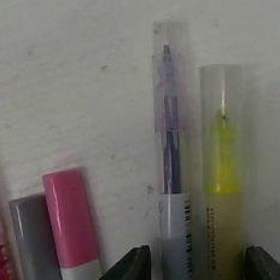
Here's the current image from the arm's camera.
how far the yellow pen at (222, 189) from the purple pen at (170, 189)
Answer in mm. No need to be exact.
17 millimeters
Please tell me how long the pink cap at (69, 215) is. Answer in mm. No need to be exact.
31 millimeters
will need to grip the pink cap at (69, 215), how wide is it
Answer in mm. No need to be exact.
12 millimeters
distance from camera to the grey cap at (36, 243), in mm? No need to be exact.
152 millimeters
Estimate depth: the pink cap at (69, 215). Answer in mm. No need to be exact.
150 millimeters
